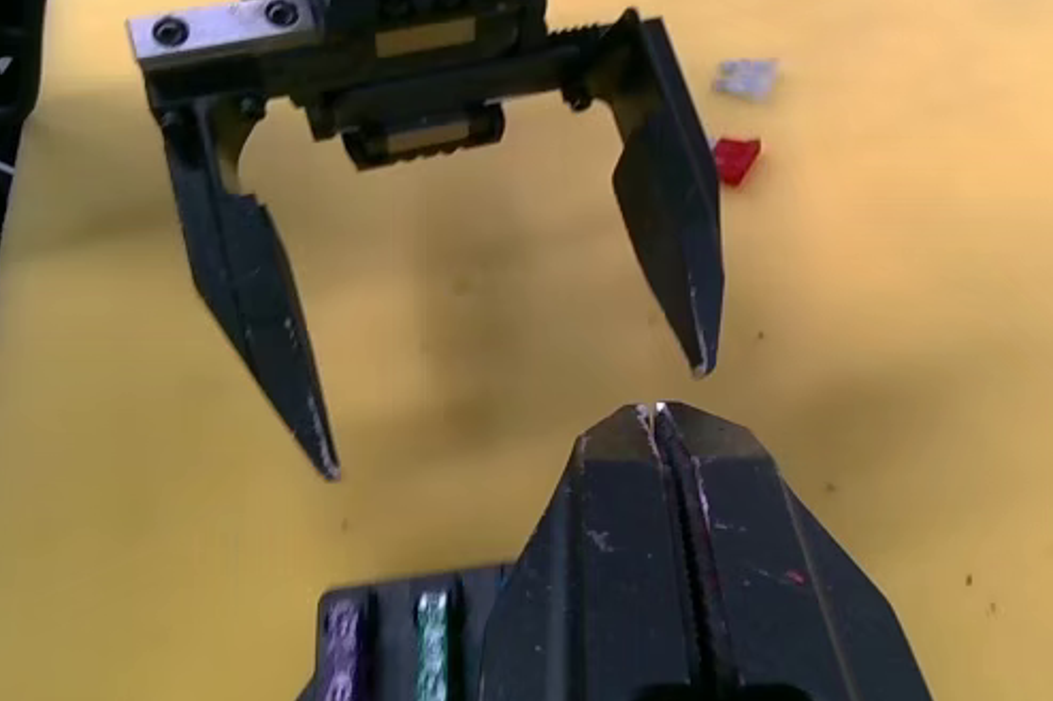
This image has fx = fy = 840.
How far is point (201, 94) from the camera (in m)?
0.152
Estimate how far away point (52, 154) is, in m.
0.281
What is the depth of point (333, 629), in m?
0.145
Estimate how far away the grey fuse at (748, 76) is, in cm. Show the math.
Real span ≈ 1.8 cm
Edges: (720, 70), (774, 83)
Span in pixels = sqrt((774 - 720)^2 + (83 - 70)^2) = 56 px
Depth = focal length * real span / span in pixels = 840 * 1.8 / 56 = 27.0 cm
